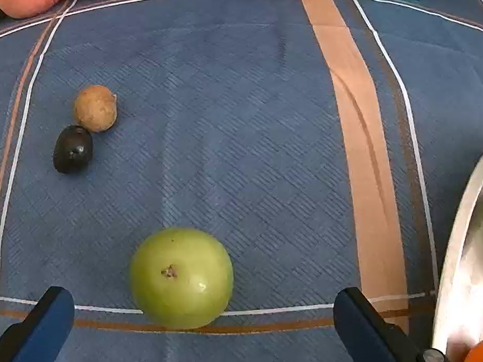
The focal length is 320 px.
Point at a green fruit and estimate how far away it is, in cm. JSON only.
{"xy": [181, 268], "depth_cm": 9.8}
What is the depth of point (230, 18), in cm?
19.3
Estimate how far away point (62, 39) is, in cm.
20.9
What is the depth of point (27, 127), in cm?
18.3
